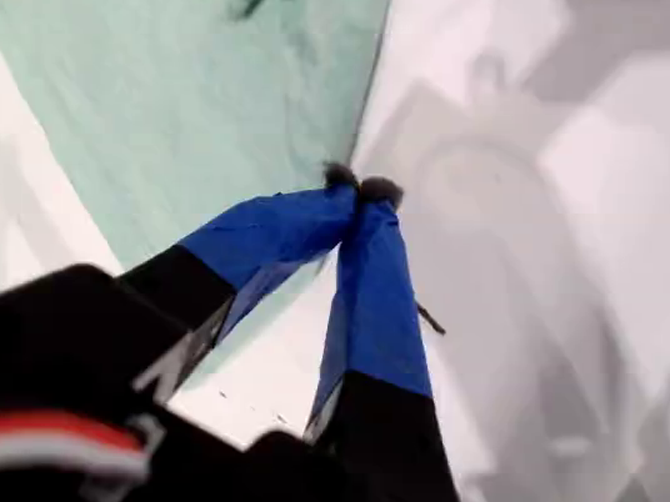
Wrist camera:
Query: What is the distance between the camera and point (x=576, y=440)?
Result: 24 centimeters
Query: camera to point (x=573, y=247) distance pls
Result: 22 centimeters
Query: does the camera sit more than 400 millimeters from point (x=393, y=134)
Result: No
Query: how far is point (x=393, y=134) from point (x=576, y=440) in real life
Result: 14 centimeters
